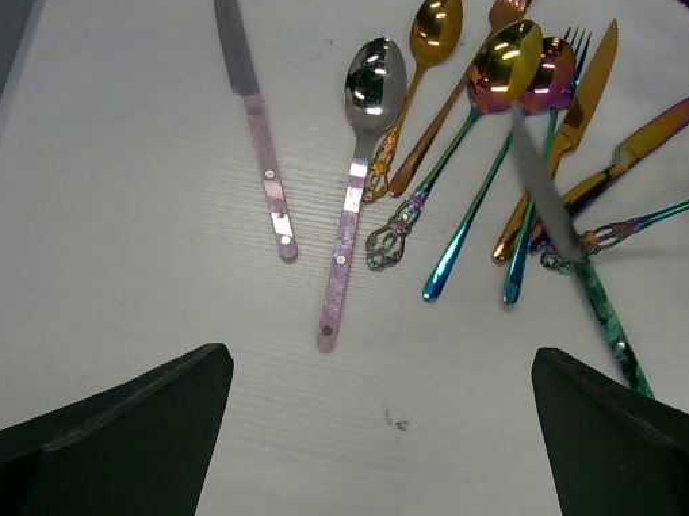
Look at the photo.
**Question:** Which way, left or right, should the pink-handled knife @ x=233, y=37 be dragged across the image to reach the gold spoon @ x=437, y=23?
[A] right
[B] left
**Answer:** A

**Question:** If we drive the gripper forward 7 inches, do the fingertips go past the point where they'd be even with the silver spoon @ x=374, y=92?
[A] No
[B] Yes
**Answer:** A

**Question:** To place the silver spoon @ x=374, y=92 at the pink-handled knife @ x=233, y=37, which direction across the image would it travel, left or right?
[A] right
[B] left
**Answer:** B

